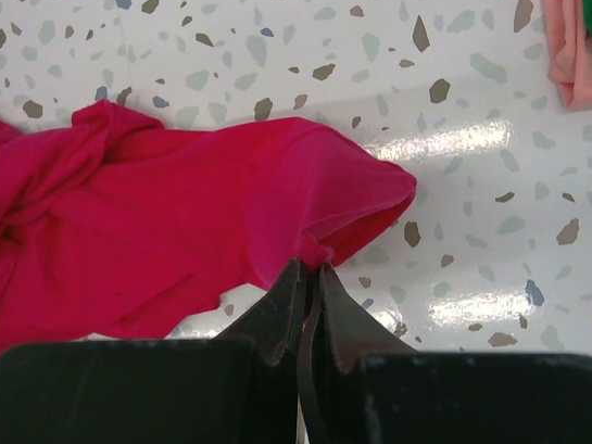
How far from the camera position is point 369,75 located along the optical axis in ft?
1.087

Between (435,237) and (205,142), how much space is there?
0.196 metres

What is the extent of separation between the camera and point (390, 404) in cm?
3.1

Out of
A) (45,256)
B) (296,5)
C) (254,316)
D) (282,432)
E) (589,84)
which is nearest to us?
(282,432)

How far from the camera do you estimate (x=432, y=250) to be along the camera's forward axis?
1.099 feet

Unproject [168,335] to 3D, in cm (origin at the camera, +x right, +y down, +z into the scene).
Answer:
(-11.4, 10.2, 38.8)

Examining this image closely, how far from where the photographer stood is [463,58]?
1.035ft

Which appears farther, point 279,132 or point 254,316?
point 279,132

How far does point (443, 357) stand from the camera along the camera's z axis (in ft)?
0.108

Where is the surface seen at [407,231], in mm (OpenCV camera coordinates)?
(89, 8, 337)

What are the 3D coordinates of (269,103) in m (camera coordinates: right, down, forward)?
(-0.021, -0.097, 0.350)

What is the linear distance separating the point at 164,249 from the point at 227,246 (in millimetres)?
52

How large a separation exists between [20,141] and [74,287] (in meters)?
0.134

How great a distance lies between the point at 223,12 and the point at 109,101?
0.387ft

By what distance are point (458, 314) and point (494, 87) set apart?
17.8 cm

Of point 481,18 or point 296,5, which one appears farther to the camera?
point 296,5

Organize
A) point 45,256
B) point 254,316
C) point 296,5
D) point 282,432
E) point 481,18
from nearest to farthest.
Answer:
point 282,432 < point 254,316 < point 481,18 < point 296,5 < point 45,256

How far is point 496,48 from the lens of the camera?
310 millimetres

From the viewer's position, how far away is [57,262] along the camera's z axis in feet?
1.295

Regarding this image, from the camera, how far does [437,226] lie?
1.091 ft

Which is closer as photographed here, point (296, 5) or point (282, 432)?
point (282, 432)

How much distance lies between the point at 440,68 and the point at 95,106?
27.7 cm

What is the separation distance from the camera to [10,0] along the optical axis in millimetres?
390
